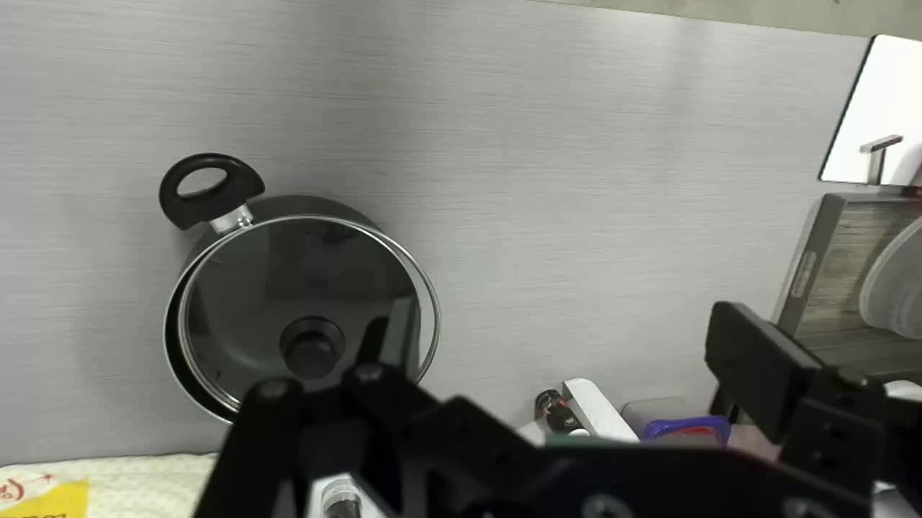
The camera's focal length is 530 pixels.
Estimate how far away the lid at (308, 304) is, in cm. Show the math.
Physical span ≈ 22.6 cm
Endpoints: (180, 325), (414, 287)
Span in the image = √((414 − 180)² + (325 − 287)²) = 237 px
Distance = focal length × physical span ÷ span in the image = 530 × 22.6 ÷ 237 = 50.5 cm
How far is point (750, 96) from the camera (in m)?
0.685
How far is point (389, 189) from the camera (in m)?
0.599
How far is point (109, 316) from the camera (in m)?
0.566
